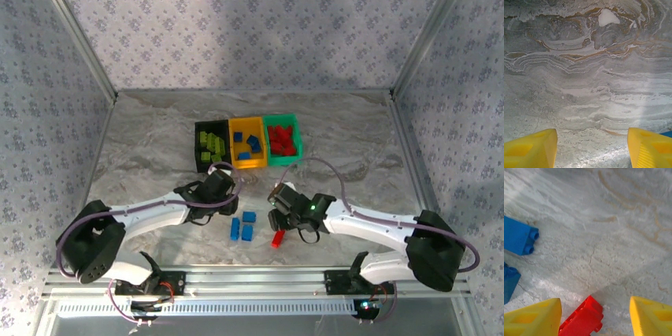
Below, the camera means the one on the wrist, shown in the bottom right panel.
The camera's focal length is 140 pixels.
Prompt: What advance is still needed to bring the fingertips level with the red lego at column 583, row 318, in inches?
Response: 0.5 in

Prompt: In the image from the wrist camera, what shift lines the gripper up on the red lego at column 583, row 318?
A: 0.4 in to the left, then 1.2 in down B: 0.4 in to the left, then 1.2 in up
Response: A

